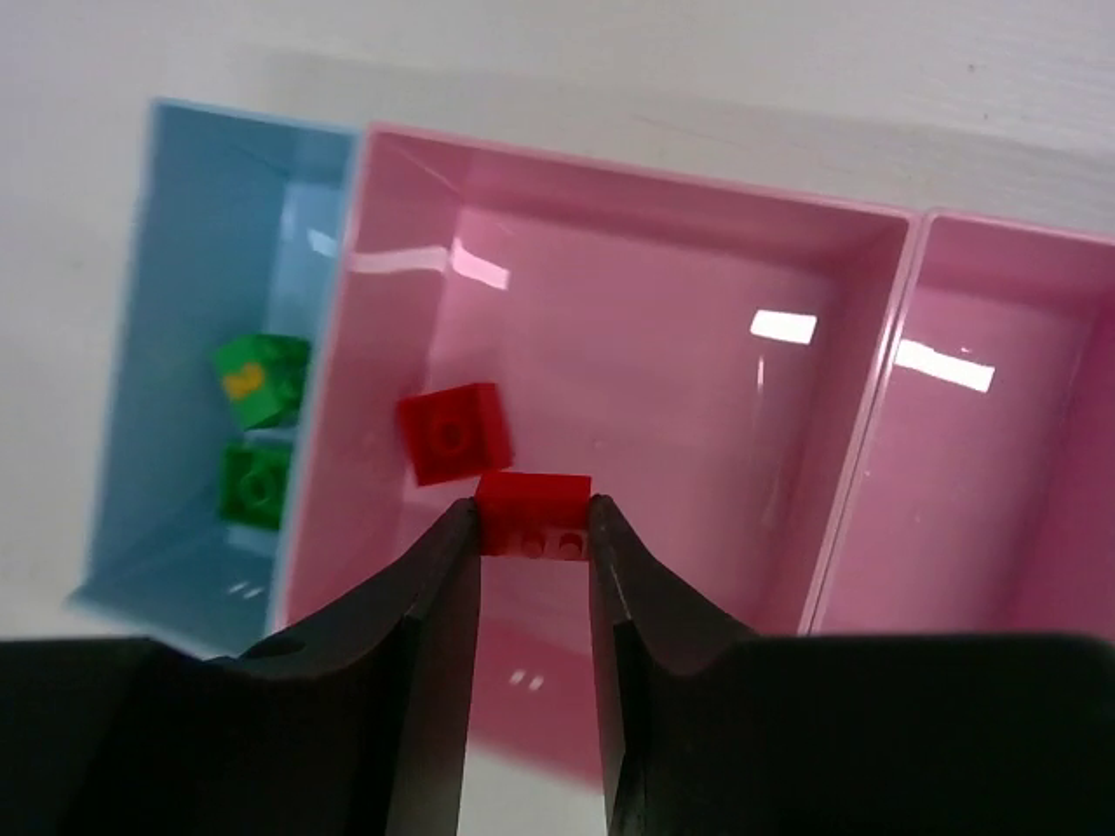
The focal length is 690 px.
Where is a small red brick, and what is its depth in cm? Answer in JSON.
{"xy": [533, 505], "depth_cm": 13.8}
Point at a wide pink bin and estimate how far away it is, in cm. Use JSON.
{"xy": [697, 349], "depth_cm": 24.2}
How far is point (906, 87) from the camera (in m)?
0.223
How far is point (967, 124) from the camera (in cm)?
22.0
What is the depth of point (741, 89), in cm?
23.6
